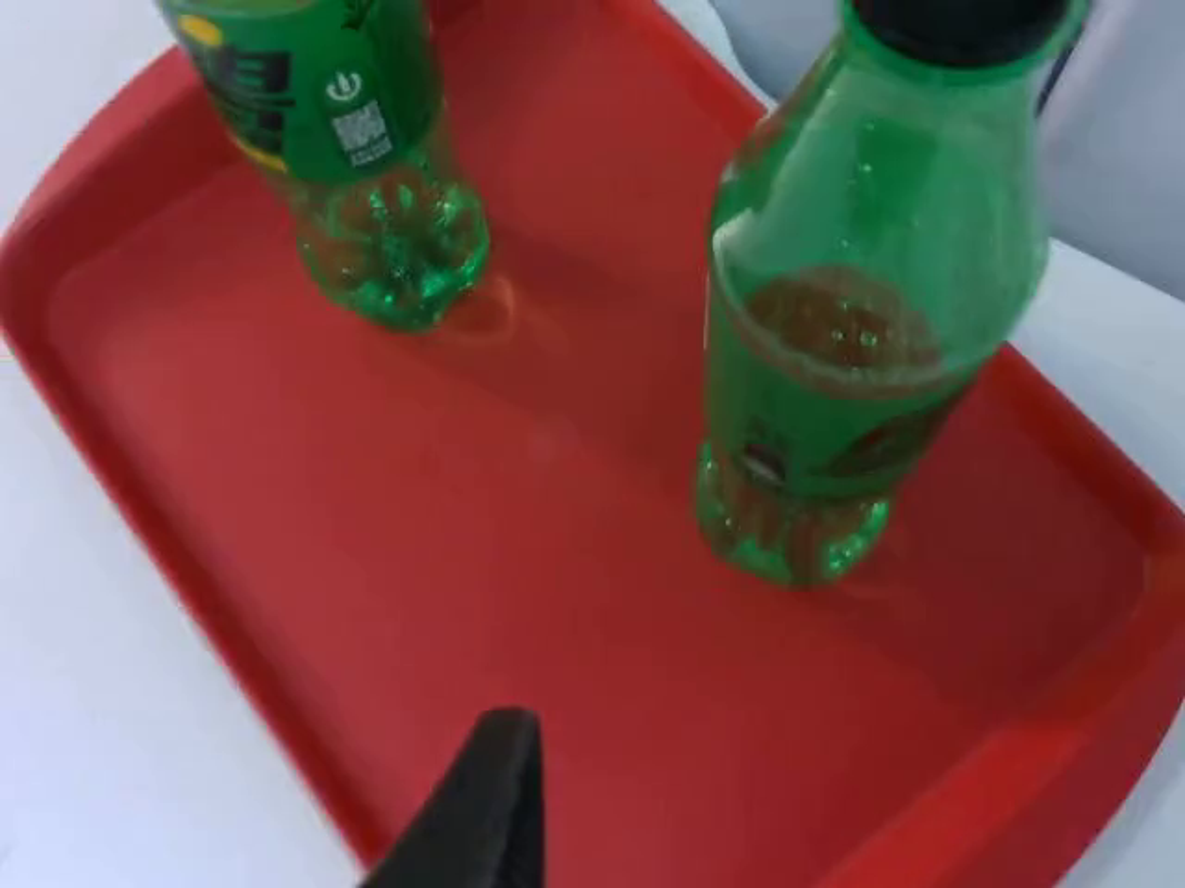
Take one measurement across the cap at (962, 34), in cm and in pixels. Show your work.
Real span: about 2.2 cm
Opposite edges: (873, 34), (1052, 34)
Span in the image = 1052 - 873 = 179 px
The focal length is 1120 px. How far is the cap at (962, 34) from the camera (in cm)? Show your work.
Depth = focal length * real span / span in the image = 1120 * 2.2 / 179 = 13.8 cm
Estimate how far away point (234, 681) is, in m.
0.349
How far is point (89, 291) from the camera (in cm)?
39.6
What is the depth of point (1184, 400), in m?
0.367
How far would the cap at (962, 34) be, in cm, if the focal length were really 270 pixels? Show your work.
Depth = focal length * real span / span in the image = 270 * 2.2 / 179 = 3.3 cm
